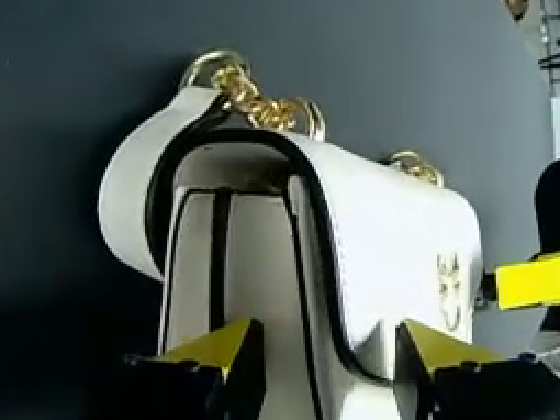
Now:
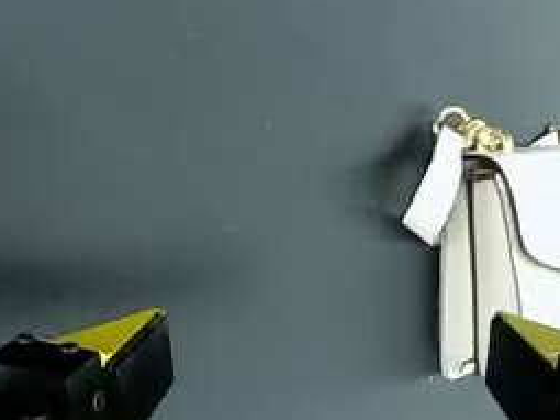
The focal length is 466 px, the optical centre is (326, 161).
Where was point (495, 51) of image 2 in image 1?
[327, 11]
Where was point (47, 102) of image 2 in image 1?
out of view
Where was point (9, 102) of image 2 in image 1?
out of view
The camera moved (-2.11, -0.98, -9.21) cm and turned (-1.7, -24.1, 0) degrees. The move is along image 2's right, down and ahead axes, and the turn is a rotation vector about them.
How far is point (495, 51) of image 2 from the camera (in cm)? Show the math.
In image 1: (327, 11)
Lens distortion: too large to triangulate
Depth: about 31.2 cm
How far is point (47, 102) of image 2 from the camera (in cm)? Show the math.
In image 1: out of view, so can't triangulate
Depth: about 16.0 cm
